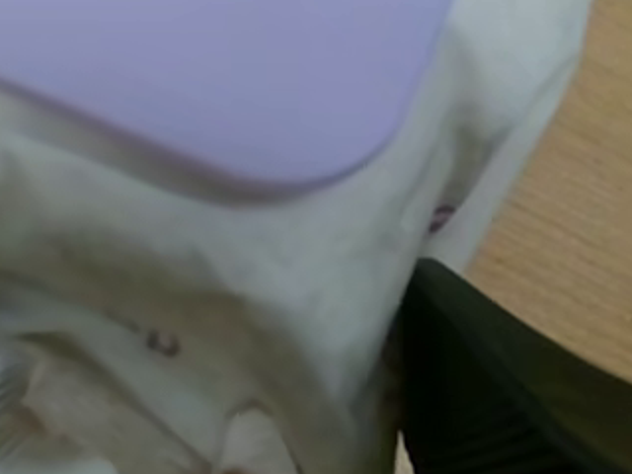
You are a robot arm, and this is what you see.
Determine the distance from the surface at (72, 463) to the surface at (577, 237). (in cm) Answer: 11.3
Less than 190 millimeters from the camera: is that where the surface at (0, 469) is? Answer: Yes.
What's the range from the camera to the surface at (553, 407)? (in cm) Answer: 7.1
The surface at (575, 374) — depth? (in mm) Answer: 80
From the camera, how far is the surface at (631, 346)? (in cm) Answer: 16.7
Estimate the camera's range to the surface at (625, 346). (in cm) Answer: 16.6
